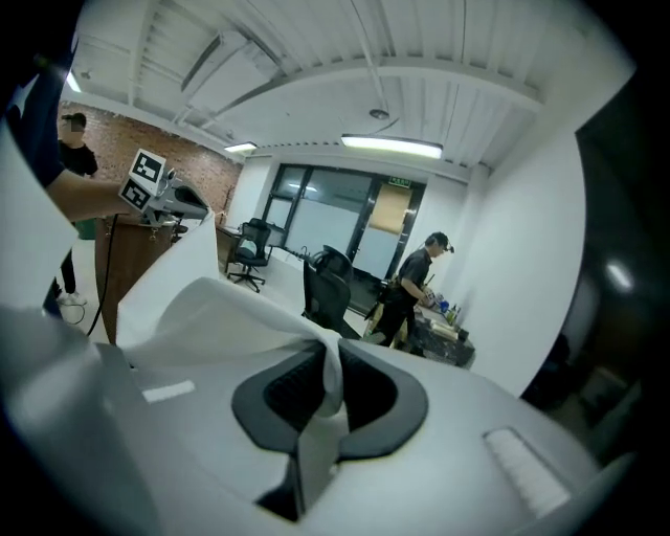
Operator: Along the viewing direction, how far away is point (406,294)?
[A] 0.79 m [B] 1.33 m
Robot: B
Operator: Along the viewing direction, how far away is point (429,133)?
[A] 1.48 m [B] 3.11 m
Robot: A
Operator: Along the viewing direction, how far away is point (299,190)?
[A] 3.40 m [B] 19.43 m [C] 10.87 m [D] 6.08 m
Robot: A
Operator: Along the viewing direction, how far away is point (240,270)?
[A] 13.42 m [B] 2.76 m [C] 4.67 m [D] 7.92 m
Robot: B
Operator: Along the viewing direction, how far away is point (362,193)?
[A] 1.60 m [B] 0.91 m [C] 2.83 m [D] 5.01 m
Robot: C
